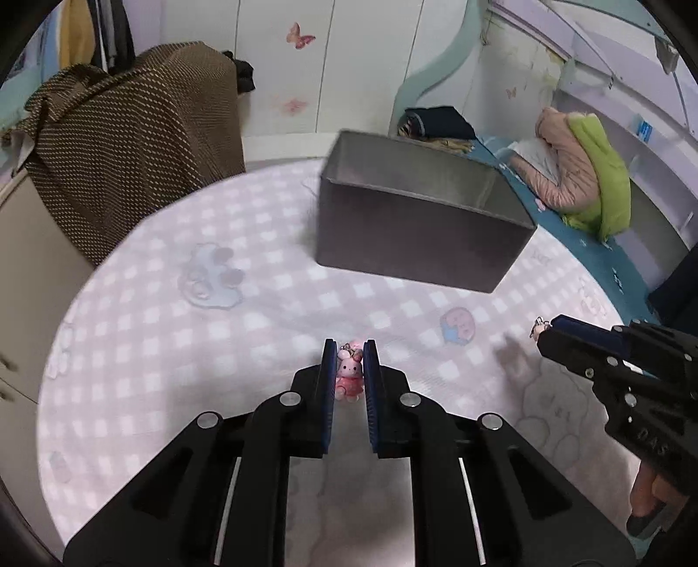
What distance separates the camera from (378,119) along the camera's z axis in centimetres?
116.4

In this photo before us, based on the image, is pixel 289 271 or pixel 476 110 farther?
pixel 476 110

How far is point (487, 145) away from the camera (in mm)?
1251

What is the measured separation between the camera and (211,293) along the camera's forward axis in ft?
0.527

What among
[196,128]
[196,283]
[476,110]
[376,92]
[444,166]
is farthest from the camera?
[476,110]

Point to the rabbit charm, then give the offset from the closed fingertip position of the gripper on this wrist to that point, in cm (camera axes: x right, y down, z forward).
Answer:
(349, 375), offset (0.0, 1.0, -1.0)

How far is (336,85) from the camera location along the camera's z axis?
0.989 m

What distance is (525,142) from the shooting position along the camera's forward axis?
40.12 inches

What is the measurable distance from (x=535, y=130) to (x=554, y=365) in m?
1.486

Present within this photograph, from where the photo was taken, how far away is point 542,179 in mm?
951

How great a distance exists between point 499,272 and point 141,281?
0.871ft

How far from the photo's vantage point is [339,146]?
0.188m

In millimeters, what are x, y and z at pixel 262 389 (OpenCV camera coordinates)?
(-46, 57, 127)

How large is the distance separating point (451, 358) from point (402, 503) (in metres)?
0.091

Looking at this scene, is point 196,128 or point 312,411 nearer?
point 312,411

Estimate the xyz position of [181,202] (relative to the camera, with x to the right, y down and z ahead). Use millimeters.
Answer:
(-164, -76, 216)

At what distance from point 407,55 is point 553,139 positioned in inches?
31.66

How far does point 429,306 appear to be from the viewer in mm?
176
